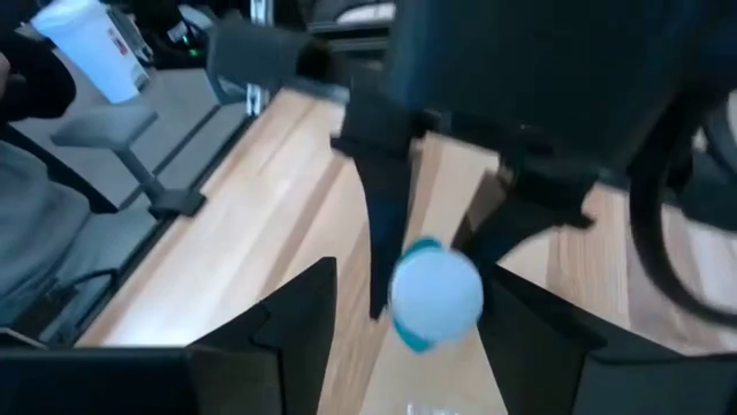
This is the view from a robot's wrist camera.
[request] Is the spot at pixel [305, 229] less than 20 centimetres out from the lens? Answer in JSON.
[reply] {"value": false}
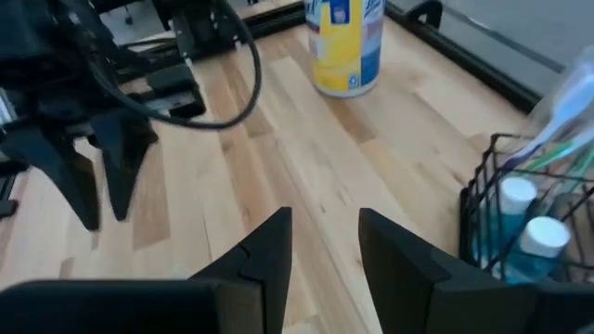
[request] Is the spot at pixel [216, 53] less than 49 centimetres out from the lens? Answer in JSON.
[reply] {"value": false}
